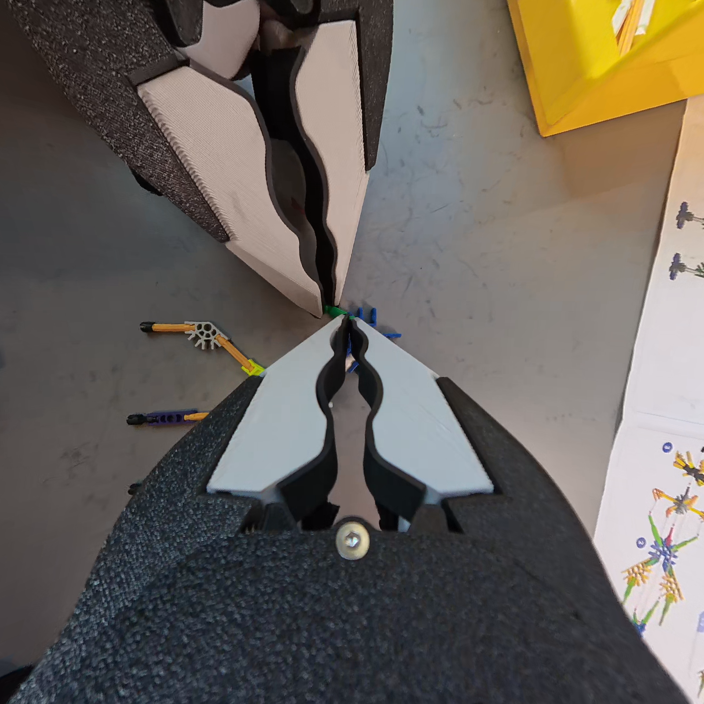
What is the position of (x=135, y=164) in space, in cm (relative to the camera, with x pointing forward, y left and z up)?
(7.5, 5.5, 4.8)

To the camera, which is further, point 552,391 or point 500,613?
point 552,391

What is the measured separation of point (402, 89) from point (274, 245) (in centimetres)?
12.9

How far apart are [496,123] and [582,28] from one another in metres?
0.051

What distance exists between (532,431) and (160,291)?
0.730ft

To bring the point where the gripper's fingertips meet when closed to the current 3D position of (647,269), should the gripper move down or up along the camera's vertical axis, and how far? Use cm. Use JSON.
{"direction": "up", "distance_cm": 3.6}

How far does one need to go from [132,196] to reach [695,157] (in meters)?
0.324

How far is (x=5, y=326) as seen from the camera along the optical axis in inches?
5.79

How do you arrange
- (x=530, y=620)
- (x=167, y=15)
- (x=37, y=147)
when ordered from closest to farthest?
(x=530, y=620) < (x=167, y=15) < (x=37, y=147)

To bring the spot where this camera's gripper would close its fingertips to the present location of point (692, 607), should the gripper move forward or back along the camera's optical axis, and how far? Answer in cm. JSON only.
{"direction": "forward", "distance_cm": 3.7}

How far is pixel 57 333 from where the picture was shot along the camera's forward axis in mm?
150

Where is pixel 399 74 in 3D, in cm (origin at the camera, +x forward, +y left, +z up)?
(16.1, -2.6, 15.1)

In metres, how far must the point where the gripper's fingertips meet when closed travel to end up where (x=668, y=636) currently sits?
0.284

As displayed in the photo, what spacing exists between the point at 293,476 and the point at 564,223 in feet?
0.666

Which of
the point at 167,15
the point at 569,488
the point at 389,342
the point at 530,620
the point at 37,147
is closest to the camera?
the point at 530,620

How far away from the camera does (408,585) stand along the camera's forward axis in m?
0.047

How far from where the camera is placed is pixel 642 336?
0.180m

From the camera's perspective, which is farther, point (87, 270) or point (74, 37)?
point (87, 270)

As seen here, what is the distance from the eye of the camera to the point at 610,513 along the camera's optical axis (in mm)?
182

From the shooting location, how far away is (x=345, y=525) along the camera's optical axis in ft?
0.182

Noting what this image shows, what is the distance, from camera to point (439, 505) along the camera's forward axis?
0.062m

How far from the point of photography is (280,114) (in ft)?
0.318

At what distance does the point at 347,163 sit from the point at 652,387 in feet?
0.724

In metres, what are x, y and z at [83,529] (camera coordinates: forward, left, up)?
(0.154, 0.140, -0.092)

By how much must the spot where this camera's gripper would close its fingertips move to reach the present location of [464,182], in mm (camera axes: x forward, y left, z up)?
(14, -63, 81)

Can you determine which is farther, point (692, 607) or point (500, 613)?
point (692, 607)

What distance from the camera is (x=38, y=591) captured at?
0.152 m
